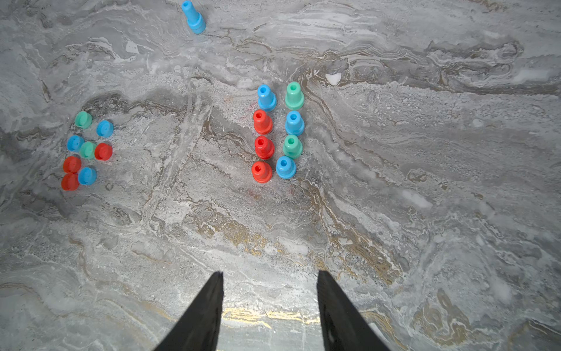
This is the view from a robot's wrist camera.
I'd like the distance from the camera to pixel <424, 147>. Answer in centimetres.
24
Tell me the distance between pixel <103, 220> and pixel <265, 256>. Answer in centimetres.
25
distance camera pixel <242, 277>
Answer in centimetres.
25
